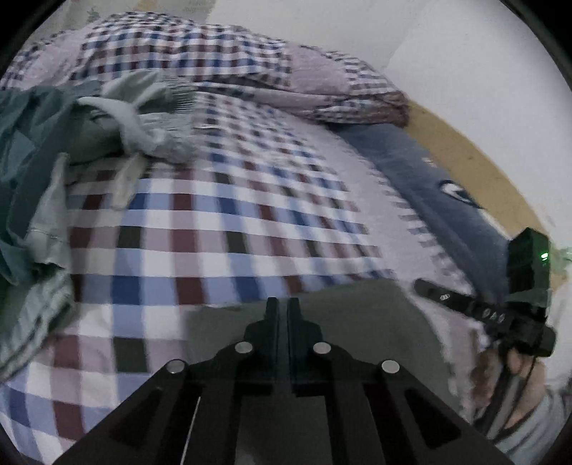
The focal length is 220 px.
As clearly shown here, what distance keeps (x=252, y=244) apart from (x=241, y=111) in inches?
16.44

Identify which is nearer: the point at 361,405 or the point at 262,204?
the point at 361,405

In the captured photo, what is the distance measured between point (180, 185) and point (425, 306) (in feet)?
1.25

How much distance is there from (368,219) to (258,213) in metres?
0.24

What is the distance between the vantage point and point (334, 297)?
0.654ft

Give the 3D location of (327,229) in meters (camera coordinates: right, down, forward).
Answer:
(0.064, -0.026, 0.307)

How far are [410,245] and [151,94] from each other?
1.937 feet

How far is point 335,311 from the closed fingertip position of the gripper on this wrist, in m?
0.08

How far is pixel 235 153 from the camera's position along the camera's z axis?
31.3cm

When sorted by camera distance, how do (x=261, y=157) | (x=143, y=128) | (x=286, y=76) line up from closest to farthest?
(x=143, y=128) → (x=261, y=157) → (x=286, y=76)

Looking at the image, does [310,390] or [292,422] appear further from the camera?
[292,422]

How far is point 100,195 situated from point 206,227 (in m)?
0.12

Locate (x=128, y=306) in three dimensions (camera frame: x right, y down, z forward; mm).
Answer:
(-106, 40, 121)

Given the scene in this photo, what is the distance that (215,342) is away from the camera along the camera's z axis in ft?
0.42

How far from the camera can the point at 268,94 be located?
545mm

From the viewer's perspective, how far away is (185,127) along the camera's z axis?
25.1 cm

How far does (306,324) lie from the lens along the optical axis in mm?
98

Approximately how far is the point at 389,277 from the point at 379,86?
31.24 inches

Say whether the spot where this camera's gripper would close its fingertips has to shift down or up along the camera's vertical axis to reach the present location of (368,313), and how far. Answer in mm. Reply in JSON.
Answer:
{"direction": "down", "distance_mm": 31}

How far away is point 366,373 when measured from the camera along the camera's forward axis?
0.229ft

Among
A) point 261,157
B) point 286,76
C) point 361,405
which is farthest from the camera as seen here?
point 286,76

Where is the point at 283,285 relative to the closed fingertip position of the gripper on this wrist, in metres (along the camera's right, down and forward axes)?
(0.002, 0.001, 0.075)

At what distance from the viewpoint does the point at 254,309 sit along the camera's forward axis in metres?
0.15

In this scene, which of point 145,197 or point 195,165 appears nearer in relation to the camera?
point 145,197

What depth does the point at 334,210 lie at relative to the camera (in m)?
0.35

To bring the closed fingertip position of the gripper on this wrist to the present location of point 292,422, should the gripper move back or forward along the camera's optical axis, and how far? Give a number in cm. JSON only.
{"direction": "back", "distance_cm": 2.9}

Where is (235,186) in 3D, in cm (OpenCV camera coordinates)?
(-5.8, -7.6, 26.1)
